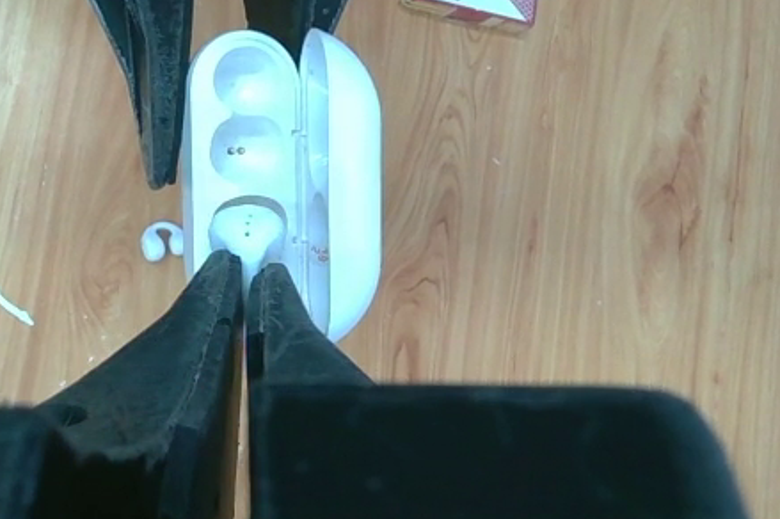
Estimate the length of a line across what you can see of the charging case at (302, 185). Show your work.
Actual span ~ 4.2 cm
Endpoints: (182, 185), (381, 185)
Apparent span = 381 - 182 = 199 px
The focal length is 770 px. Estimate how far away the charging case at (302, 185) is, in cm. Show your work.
Depth = focal length * actual span / apparent span = 770 * 4.2 / 199 = 16.3 cm
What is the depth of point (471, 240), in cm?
51.4
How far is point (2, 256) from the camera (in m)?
0.443
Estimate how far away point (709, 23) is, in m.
0.571
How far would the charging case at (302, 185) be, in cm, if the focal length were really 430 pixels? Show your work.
Depth = focal length * actual span / apparent span = 430 * 4.2 / 199 = 9.1 cm
